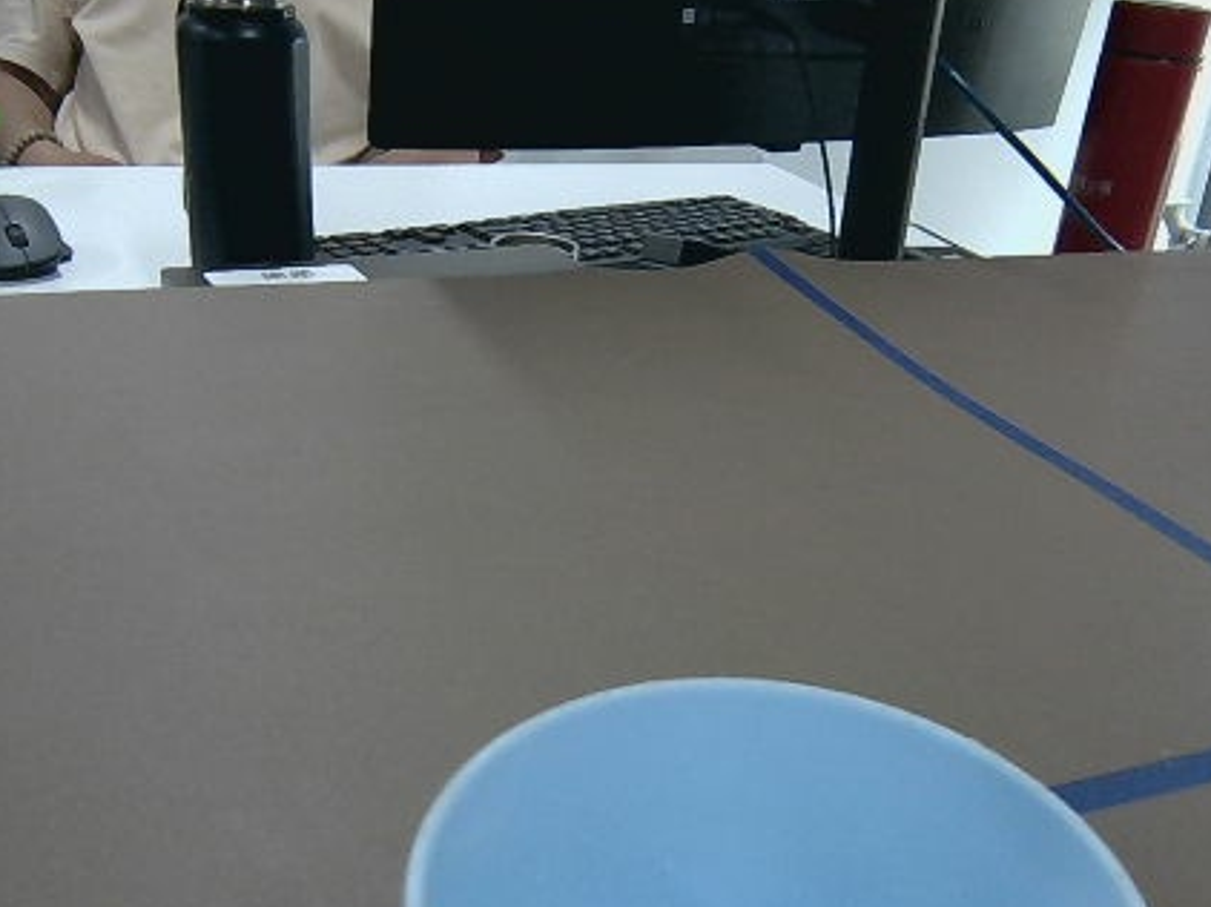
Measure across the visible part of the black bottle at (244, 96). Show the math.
Physical size ≈ 6.6 cm
Endpoints: (182, 98), (308, 95)
Size in the image = √((308 − 182)² + (98 − 95)²) = 126 px
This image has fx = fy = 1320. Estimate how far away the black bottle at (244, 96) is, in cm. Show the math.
Distance from the camera = focal length × physical size ÷ size in the image = 1320 × 6.6 ÷ 126 = 69.1 cm
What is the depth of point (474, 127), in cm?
69.6
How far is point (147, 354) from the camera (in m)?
0.49
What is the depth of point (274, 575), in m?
0.35
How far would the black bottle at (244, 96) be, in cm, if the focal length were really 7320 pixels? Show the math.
Distance from the camera = focal length × physical size ÷ size in the image = 7320 × 6.6 ÷ 126 = 383.4 cm
